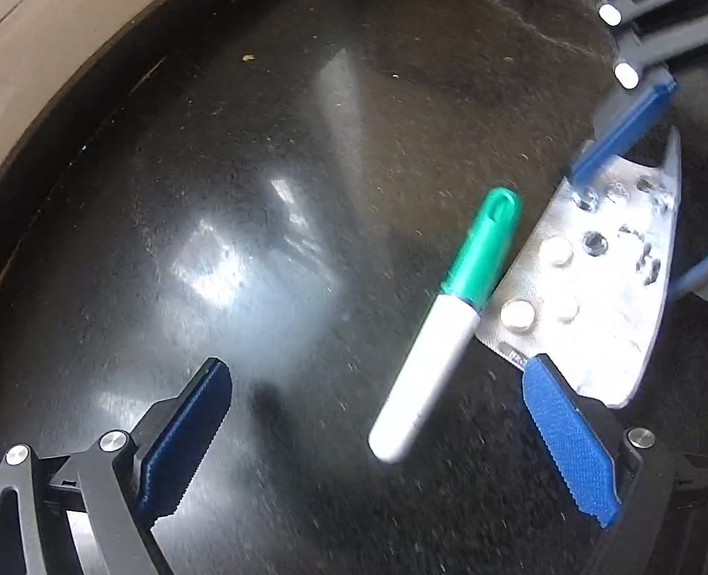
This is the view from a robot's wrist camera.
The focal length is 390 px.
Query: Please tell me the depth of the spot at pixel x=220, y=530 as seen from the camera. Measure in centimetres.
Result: 11.2 cm
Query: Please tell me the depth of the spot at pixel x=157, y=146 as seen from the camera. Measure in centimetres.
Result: 18.7 cm
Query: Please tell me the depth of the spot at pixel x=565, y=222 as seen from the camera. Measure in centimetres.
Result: 12.8 cm
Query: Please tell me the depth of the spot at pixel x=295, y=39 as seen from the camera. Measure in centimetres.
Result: 20.4 cm
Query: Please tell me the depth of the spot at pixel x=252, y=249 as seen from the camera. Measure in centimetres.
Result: 15.1 cm
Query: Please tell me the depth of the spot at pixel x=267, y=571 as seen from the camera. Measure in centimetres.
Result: 10.5 cm
